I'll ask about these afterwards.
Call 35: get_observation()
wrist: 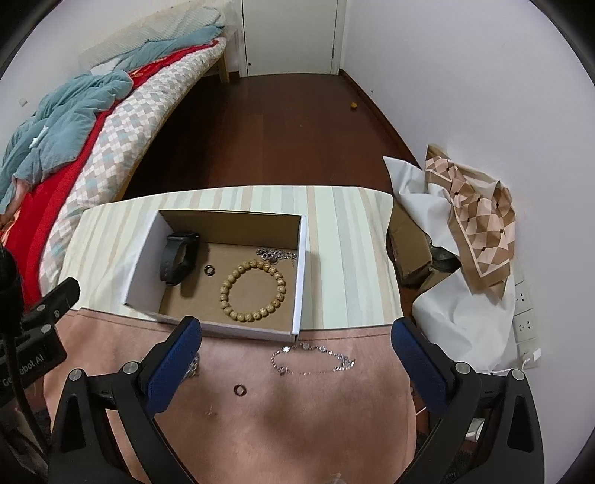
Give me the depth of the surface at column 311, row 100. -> Close to 1.363 m.
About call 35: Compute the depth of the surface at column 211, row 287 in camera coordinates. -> Estimated at 0.264 m.
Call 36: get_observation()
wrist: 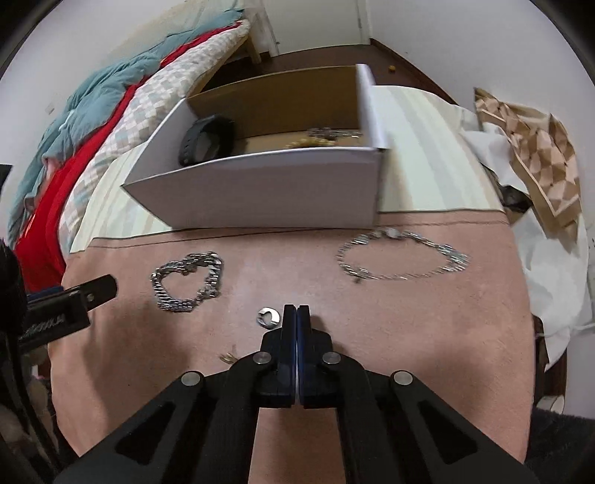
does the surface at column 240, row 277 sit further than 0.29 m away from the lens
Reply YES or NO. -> NO
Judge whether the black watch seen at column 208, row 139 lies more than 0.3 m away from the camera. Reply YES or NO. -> NO
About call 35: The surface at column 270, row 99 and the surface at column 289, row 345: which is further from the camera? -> The surface at column 270, row 99 is the more distant one.
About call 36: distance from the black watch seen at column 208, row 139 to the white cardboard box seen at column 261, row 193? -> Roughly 0.104 m.
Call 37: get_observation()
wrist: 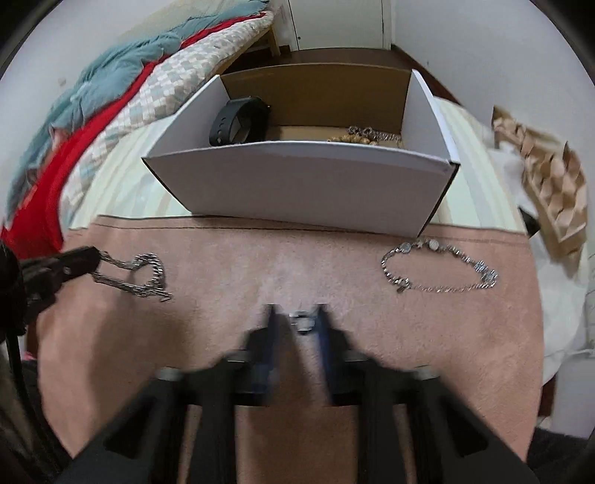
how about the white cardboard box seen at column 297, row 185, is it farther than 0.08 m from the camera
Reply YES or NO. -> YES
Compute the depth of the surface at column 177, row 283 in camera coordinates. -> 0.152 m or so.
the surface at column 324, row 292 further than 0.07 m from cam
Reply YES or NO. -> YES
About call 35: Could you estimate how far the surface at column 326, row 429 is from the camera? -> Looks like 0.191 m.
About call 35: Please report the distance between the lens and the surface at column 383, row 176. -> 0.998 m from the camera.
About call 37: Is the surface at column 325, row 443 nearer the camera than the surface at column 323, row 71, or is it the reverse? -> That would be the surface at column 325, row 443.
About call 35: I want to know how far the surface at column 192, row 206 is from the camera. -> Somewhere near 0.321 m.
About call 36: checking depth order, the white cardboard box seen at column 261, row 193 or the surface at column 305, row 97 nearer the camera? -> Pretty sure it's the white cardboard box seen at column 261, row 193.
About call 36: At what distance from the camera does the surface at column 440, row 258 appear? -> It's 0.130 m away.
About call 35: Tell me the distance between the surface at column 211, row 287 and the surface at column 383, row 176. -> Close to 0.987 m.
